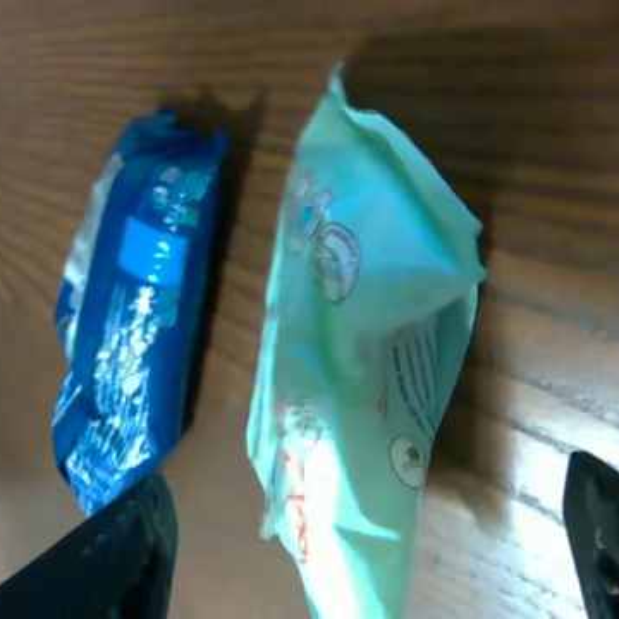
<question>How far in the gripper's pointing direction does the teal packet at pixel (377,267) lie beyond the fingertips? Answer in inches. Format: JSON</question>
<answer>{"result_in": 0.9}</answer>
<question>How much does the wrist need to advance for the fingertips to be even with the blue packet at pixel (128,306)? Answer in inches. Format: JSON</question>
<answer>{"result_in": 3.6}</answer>
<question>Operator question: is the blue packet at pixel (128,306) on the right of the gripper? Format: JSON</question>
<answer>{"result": false}</answer>
